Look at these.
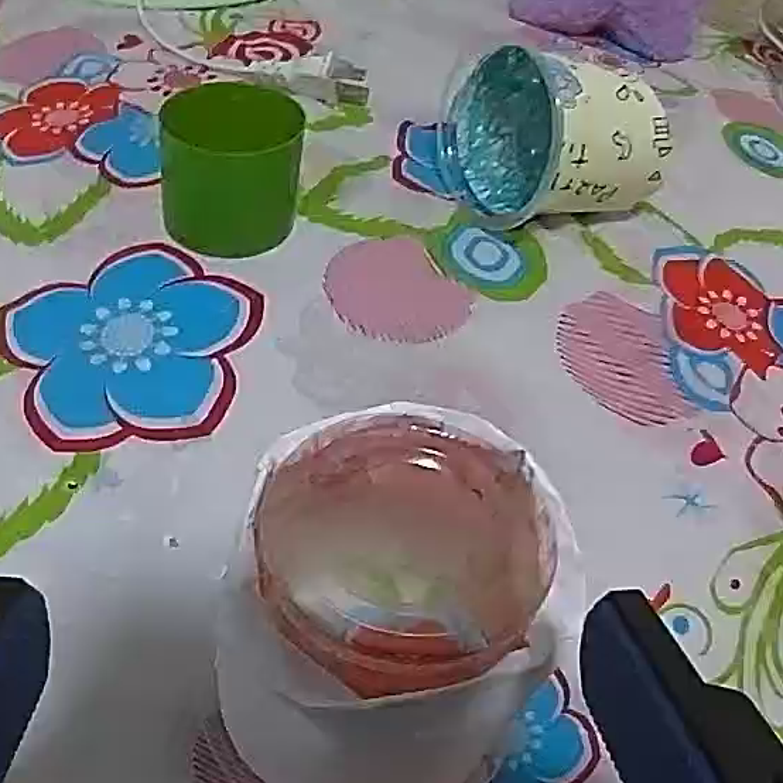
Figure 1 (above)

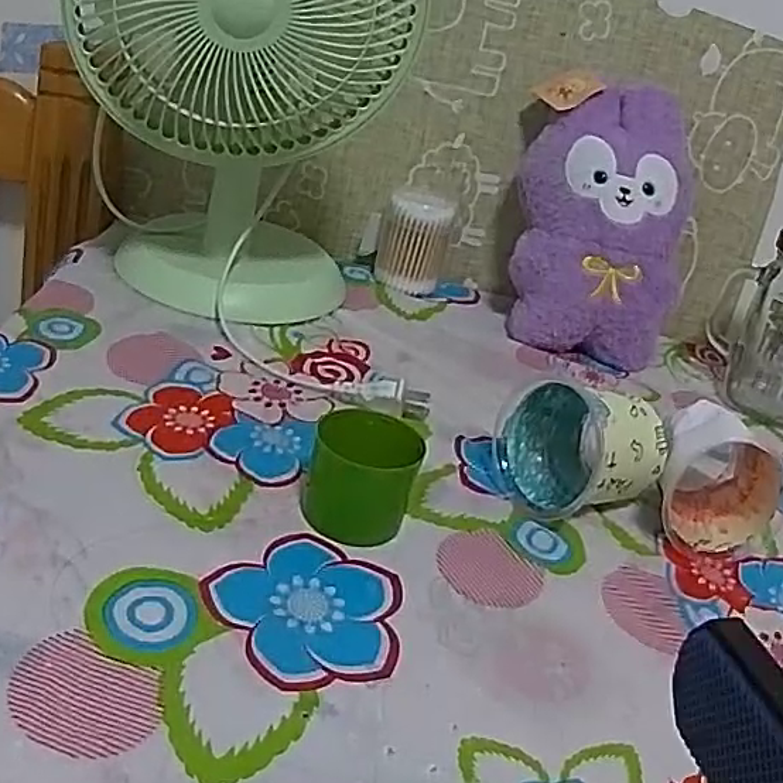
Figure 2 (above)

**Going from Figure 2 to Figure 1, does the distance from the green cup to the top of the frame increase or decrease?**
decrease

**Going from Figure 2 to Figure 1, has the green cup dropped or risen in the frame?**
risen

